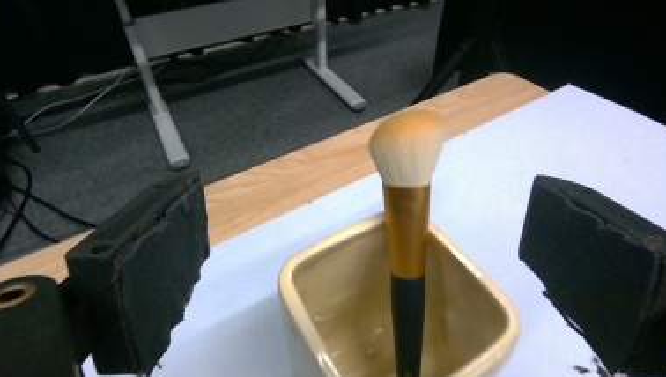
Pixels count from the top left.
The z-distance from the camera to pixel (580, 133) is 17 inches.
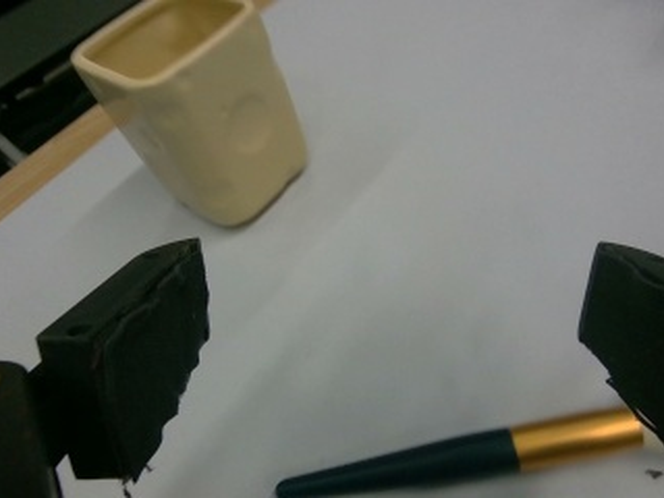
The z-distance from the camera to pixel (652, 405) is 3 inches.
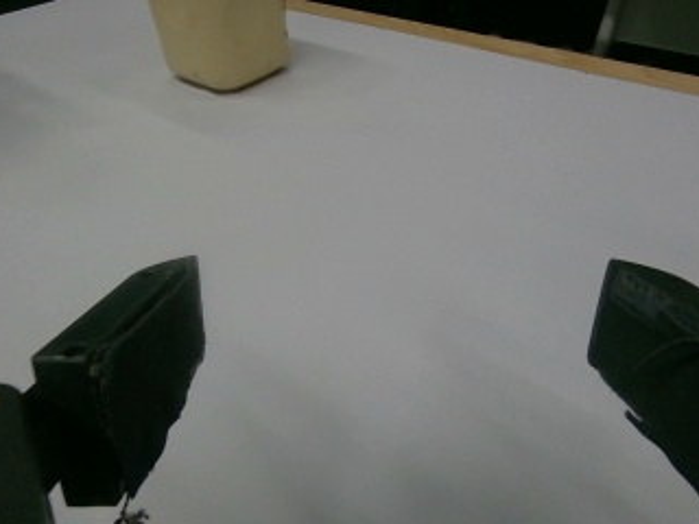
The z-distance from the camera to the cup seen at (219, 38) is 13 inches.
